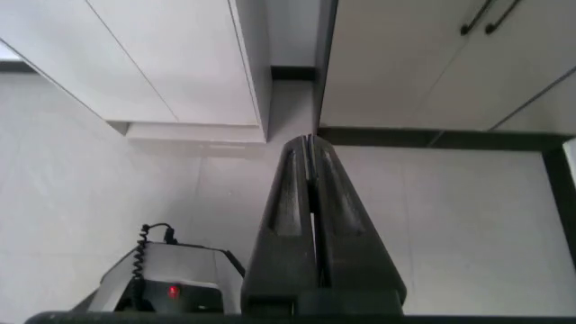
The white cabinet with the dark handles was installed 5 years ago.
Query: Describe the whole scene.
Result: A black two-fingered gripper reaches into view above a light, shiny floor. White cabinets stand along the far side, with dark handles on the doors at the upper right. At the lower left is a grey and black device with a coiled black cable and a small red part.
Query: The white cabinet seen at x=180, y=62 nearer to the lens than the surface at x=488, y=179?
Result: Yes
Query: How far off is the point seen at x=432, y=73 from whoever took this picture?
Result: Depth: 72 centimetres.
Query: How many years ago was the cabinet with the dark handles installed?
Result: It was installed 5 years ago.
Query: Estimate the camera's range to the surface at x=165, y=89.
Result: Its depth is about 83 centimetres.
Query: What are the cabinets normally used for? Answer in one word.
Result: Storage
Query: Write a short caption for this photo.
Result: A black gripper points out over a pale tiled floor toward white cabinets.
